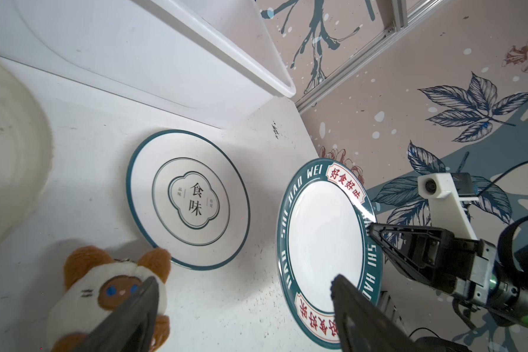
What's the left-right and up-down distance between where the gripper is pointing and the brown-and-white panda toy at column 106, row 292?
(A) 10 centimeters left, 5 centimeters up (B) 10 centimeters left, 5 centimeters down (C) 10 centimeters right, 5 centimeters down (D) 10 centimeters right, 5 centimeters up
B

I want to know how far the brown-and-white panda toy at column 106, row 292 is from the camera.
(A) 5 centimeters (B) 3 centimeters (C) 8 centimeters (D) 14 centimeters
D

